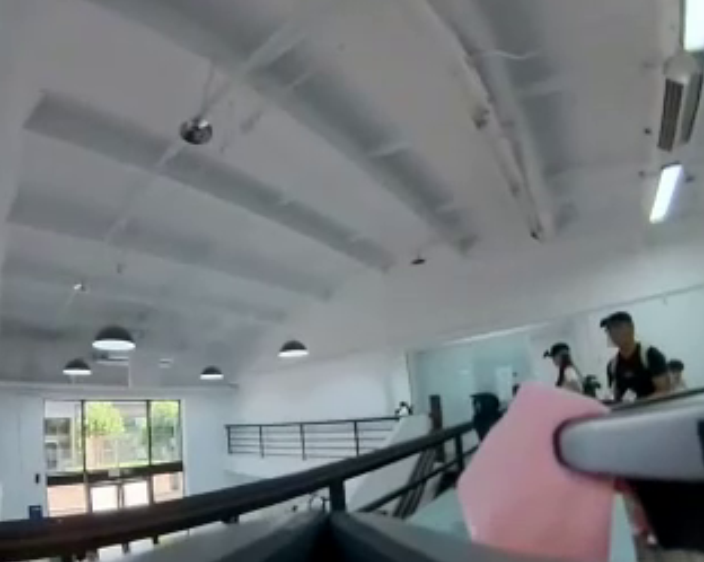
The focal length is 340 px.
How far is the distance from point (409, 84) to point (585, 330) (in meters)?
4.335

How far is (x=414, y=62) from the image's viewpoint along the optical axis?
2.626 m

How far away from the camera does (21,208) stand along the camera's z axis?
3062 mm

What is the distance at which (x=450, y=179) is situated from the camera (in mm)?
4232

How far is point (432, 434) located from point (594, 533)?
2.129 metres

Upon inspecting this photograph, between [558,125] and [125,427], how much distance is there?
858.7 cm

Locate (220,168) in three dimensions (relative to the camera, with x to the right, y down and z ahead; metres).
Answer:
(-1.453, -1.311, 3.663)

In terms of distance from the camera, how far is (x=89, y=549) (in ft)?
1.549

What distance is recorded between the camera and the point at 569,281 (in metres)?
4.884

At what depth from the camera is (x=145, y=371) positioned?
6.111 meters

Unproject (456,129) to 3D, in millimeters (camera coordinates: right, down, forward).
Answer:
(1071, -1557, 3401)

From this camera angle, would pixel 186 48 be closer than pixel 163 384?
Yes

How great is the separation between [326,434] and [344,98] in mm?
5705

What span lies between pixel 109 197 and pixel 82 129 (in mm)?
1123

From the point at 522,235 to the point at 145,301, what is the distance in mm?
6523

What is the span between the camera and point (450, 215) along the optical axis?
16.673 feet

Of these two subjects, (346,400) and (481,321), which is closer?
(481,321)

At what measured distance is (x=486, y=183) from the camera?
170.29 inches

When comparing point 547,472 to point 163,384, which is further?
point 163,384

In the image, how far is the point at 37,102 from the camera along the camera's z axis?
7.086 ft

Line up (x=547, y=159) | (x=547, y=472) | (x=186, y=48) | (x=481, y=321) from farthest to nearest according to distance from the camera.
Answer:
1. (x=481, y=321)
2. (x=547, y=159)
3. (x=186, y=48)
4. (x=547, y=472)

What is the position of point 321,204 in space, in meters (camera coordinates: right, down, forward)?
(-0.400, -1.044, 4.619)

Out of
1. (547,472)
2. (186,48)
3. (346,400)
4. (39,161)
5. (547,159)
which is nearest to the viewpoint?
(547,472)
